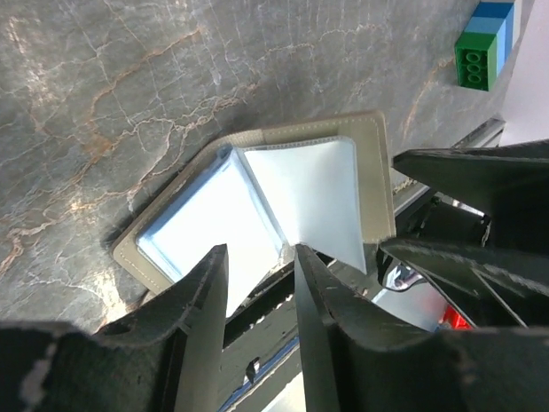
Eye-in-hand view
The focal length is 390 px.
Along the viewing direction, how far away is pixel column 290, row 339?
Answer: 345 mm
Which lies at a shorter distance from the camera: pixel column 219, row 20 or pixel column 366, row 25?
Answer: Pixel column 219, row 20
what depth is pixel column 341, row 170 at
Answer: 203 mm
For this image, determine the depth of pixel column 209, row 51.
Answer: 177 mm
Check which of pixel column 175, row 233 and pixel column 255, row 401 is farther from the camera.
Answer: Pixel column 255, row 401
Calculate the distance from pixel column 255, row 401 to pixel column 175, row 233.
Answer: 217 mm
Tell me how far it is between pixel column 290, row 339 and pixel column 219, row 20.
Answer: 269 mm
